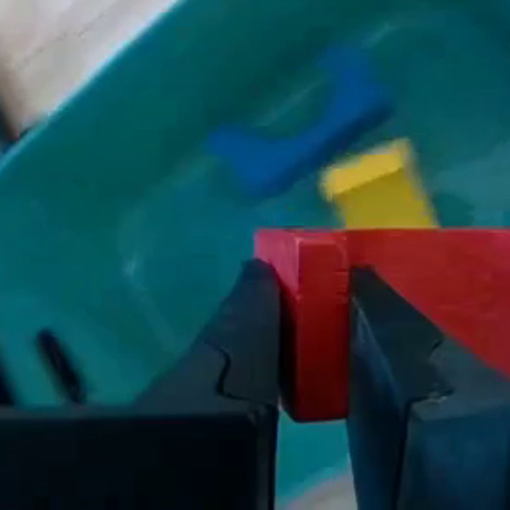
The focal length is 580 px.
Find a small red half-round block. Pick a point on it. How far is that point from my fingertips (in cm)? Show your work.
Where the fingertips would meet: at (304, 296), depth ≈ 11.0 cm
Small red half-round block: at (304, 255), depth ≈ 9.1 cm
Ahead = object depth - fingertip depth = 9.1 - 11.0 = -1.9 cm
Right of the fingertips ≈ -0.2 cm
Down from the fingertips ≈ -1.0 cm
Straight-line distance = √(ahead² + right² + down²) = √((-1.9)² + (-0.2)² + (-1.0)²) = 2.2 cm
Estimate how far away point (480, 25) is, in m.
0.214
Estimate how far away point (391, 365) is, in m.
0.069
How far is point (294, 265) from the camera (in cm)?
9.3
